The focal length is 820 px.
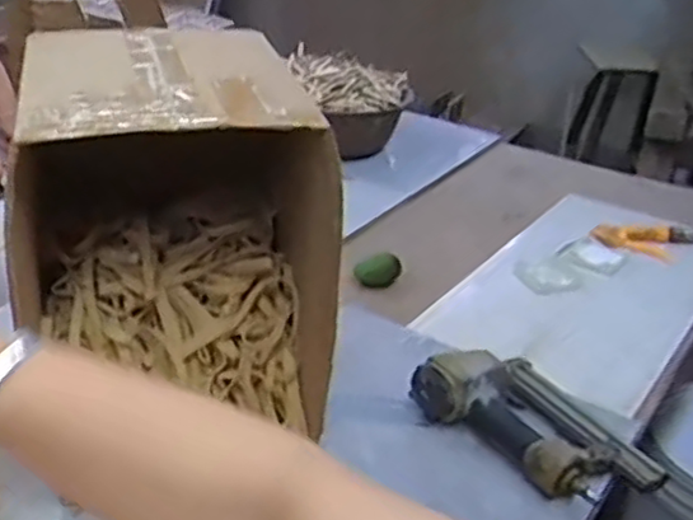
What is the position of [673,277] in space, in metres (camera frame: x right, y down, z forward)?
(0.474, 0.026, 1.252)

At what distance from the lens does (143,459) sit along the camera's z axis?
0.377 meters

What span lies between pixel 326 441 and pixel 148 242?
0.279m

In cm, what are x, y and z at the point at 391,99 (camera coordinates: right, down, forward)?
(8.2, -30.1, 155.3)

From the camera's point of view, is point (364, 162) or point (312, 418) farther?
point (364, 162)

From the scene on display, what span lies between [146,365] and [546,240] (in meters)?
0.712

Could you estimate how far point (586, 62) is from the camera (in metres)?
2.431

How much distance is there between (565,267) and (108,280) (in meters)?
0.709

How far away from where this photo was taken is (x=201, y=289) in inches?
32.05

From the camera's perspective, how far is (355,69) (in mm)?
1576

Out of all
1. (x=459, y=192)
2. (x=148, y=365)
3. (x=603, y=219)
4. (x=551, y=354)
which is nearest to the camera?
(x=148, y=365)

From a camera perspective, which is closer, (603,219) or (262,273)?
(262,273)

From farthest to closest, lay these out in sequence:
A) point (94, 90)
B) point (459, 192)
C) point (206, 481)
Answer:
1. point (459, 192)
2. point (94, 90)
3. point (206, 481)

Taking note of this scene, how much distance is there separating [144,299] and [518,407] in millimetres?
422

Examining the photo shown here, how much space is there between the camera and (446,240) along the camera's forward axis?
4.732ft

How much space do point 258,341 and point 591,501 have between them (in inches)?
13.88

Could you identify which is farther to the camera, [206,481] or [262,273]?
[262,273]

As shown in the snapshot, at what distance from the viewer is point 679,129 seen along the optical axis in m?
2.280

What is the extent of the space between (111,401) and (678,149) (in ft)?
7.536

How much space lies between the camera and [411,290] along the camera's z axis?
1194mm

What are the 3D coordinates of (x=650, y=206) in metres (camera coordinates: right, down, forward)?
(0.553, -0.098, 1.564)

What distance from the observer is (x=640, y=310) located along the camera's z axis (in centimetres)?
119.9

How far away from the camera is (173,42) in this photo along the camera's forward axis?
0.795 m
